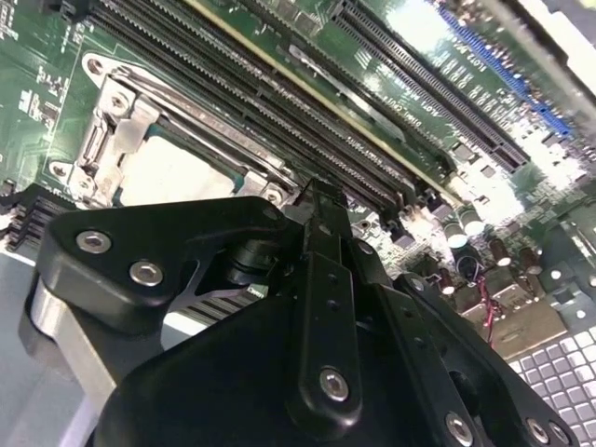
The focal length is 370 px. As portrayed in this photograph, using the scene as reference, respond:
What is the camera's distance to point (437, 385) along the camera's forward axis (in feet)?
0.243

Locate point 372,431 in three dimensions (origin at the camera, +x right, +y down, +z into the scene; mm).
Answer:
(14, 38, 66)

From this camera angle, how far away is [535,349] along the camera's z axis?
0.162 metres

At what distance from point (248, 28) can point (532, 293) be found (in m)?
0.170

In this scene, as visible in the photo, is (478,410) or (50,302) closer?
(50,302)

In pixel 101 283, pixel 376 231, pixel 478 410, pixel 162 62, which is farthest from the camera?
pixel 376 231

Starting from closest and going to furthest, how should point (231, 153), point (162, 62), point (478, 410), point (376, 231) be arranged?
point (478, 410) → point (162, 62) → point (231, 153) → point (376, 231)

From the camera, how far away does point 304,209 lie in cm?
14.1

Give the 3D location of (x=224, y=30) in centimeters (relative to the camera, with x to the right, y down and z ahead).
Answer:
(-2.4, -6.4, 12.2)

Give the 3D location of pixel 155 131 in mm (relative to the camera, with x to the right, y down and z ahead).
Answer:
(-55, -35, 144)

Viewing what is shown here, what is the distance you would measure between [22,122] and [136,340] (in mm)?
132

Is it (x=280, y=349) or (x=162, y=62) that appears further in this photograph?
(x=162, y=62)

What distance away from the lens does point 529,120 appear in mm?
136

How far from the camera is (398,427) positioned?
0.069 metres

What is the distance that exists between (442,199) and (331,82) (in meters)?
0.061

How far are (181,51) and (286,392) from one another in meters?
0.115

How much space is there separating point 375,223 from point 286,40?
0.292ft

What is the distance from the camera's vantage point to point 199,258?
3.74 inches

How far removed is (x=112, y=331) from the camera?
0.229 ft

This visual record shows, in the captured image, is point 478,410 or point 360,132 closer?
point 478,410

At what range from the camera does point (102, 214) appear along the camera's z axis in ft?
0.263

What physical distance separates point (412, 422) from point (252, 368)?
32mm

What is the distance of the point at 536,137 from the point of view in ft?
0.460
